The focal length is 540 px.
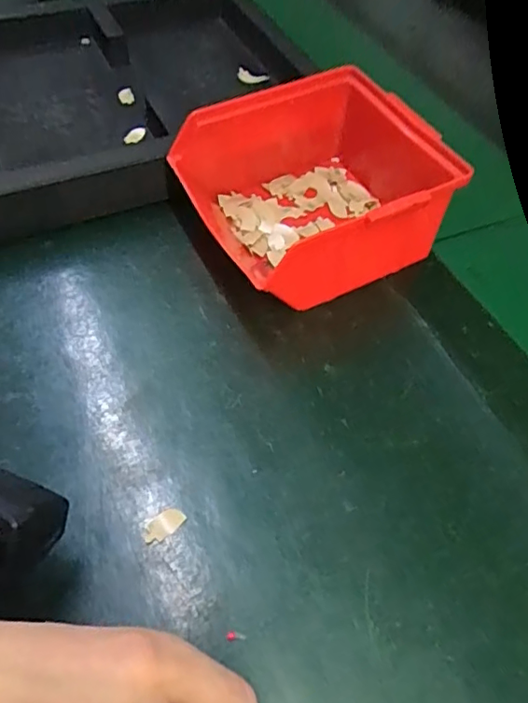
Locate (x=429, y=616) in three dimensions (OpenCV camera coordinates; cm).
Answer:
(6.9, 11.1, 22.8)

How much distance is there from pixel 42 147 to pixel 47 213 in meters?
0.081

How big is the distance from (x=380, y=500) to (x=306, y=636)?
2.70 inches

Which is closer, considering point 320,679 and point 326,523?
point 320,679

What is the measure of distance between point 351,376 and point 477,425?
6.9cm

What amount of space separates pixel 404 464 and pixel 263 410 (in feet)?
0.244

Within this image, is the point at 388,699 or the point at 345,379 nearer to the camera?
the point at 388,699

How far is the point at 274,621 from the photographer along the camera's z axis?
0.725ft

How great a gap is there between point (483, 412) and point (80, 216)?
0.263 m

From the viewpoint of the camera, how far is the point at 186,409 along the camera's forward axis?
10.77 inches

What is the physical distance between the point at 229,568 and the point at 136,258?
191 mm

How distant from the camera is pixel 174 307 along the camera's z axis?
312 millimetres

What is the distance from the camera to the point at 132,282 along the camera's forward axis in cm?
32.0

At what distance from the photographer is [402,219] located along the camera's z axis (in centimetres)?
27.9

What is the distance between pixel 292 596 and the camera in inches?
8.91

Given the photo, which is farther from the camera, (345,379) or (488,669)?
(345,379)

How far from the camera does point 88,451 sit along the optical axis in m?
0.259

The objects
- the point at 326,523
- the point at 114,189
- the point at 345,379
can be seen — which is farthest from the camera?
the point at 114,189

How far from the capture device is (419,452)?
0.884 feet

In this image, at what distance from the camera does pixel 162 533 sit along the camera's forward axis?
0.239 meters

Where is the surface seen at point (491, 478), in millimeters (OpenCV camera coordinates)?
(110, 62, 264)

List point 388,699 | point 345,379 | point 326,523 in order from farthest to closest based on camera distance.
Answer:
point 345,379, point 326,523, point 388,699

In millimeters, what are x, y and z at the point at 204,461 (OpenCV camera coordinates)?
(-28, 52, 260)
